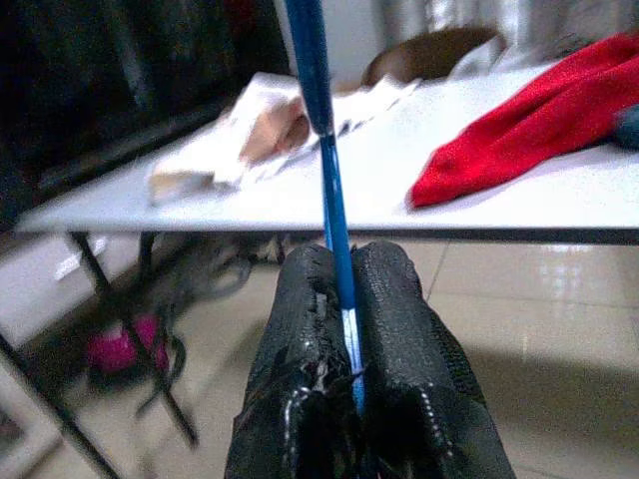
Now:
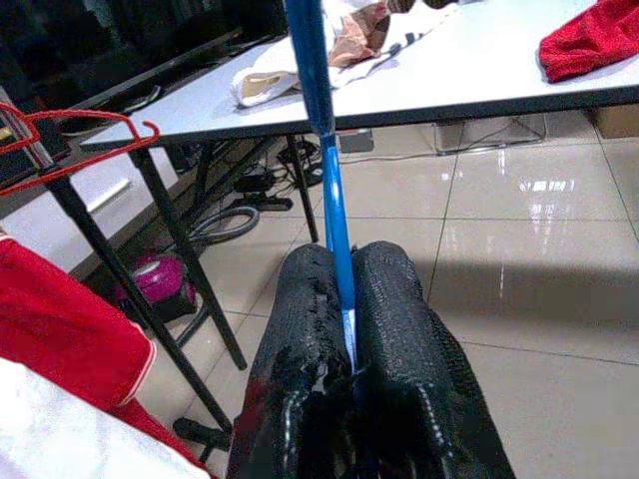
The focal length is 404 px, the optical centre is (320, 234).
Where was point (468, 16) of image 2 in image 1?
[417, 98]
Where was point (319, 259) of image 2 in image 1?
on the gripper
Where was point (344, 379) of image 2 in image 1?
on the gripper
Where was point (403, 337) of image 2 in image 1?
on the gripper
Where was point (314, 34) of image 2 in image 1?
on the gripper
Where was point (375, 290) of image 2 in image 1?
on the gripper
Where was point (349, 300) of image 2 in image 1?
on the gripper
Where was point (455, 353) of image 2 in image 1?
on the gripper
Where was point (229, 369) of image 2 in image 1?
[177, 446]
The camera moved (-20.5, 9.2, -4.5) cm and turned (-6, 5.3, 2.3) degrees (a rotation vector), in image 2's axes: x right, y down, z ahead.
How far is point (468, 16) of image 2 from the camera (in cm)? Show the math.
In image 1: (417, 98)
Lens distortion: small
Without the rotation = (417, 98) rotated by (6, -5.3, -2.3) degrees = (375, 49)
Shift in x = 375 - 468 = -93 px
Pixels from centre = 375 - 320 = 55 px
Depth = (focal length · move right - pixels from centre · move ahead) / shift = (404 · (-20.5) - 55 · (-4.5)) / (-93) = (-8282 - (-247.5)) / (-93) = -8034.5 / (-93) = 86.4 cm
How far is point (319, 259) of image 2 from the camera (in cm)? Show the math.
In image 1: it moves with the camera, so can't triangulate
Estimated depth ≈ 8.3 cm
